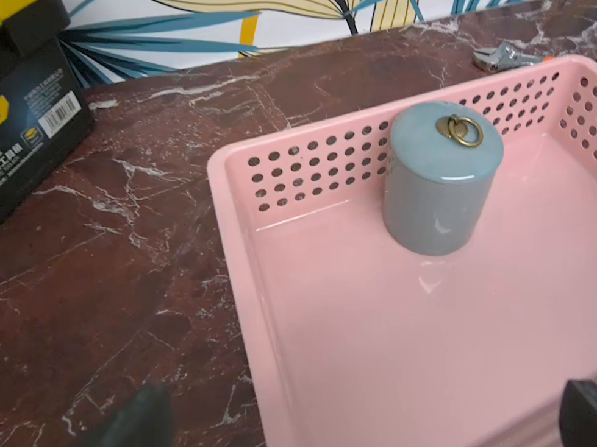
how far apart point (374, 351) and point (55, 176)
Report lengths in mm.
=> 321
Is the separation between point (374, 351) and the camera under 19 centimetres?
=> No.
